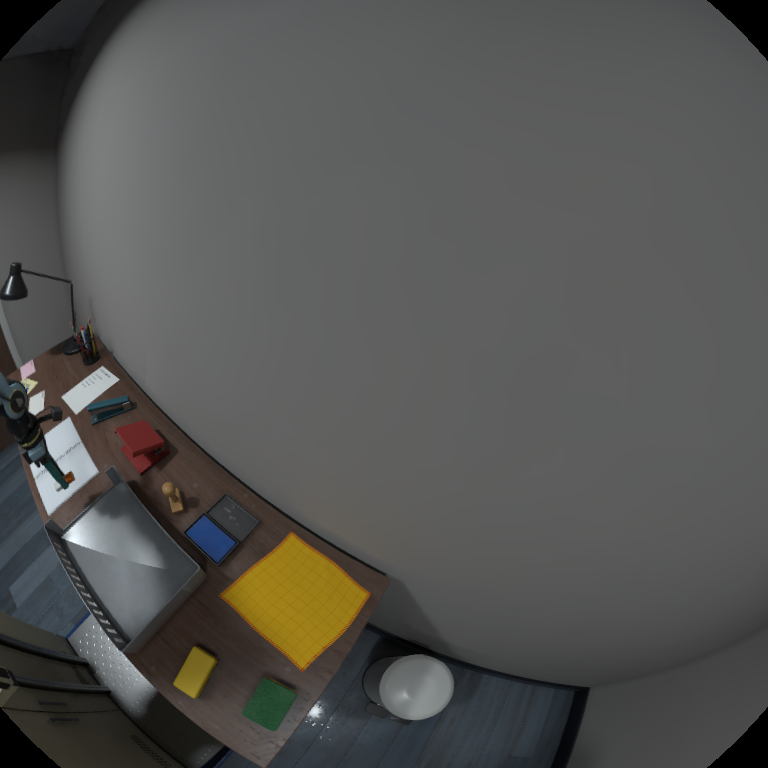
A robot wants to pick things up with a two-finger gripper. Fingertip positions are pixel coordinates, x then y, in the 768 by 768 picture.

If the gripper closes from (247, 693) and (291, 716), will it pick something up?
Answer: Yes

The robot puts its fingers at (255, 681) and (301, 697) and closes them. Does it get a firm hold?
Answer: Yes

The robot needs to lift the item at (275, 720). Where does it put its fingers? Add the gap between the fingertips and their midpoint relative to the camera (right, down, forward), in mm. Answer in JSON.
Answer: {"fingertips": [[249, 690], [293, 713]], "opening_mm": 85, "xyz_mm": [-194, 548, 282]}

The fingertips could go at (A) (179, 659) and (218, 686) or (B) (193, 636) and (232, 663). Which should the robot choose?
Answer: A

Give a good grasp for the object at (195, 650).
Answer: [[182, 662], [214, 683]]

